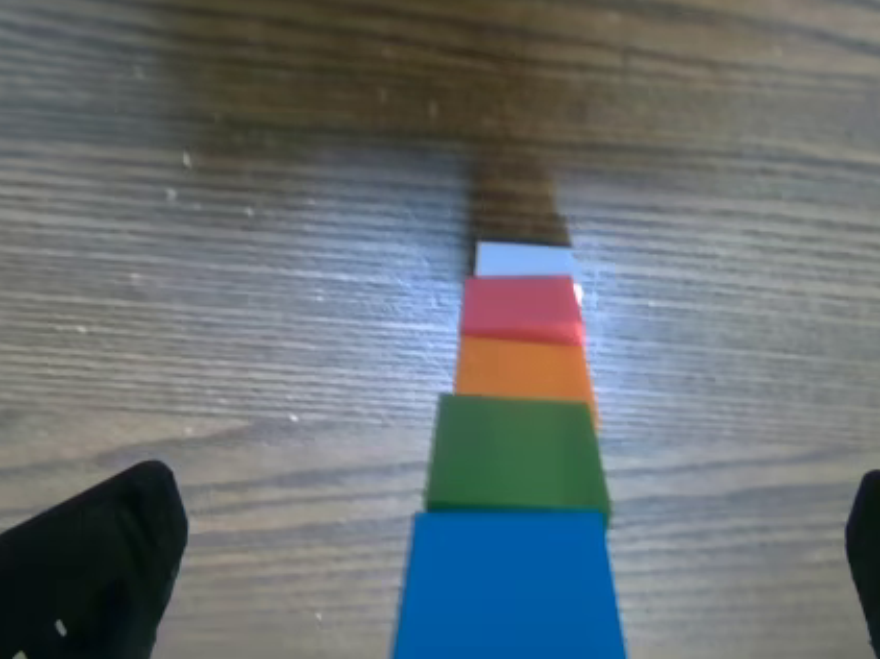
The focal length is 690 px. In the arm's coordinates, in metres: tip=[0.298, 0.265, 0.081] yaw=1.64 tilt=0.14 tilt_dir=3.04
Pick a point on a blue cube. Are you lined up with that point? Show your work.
Blue cube: pixel (514, 584)
Spot straight below the gripper: (514, 504)
Error right in the picture ≈ -0.001 m
Error up in the picture ≈ 0.004 m
Picture right, in the arm's axes = (cos(yaw), sin(yaw)) = (cos(1.64), sin(1.64)) = (-0.069, 0.998)
Picture up, in the arm's axes = (-sin(yaw), cos(yaw)) = (-0.998, -0.069)
Move = error right · picture right + error up · picture up = -0.001 · (-0.069, 0.998) + 0.004 · (-0.998, -0.069) = (-0.004, -0.001) m
Goal = tip + move = (0.298, 0.265) + (-0.004, -0.001) = (0.294, 0.264) m
Distance to move = √((-0.004)² + (-0.001)²) = 0.004 m
Lined up (within 0.02 m)? 0.004 < 0.02, so yes
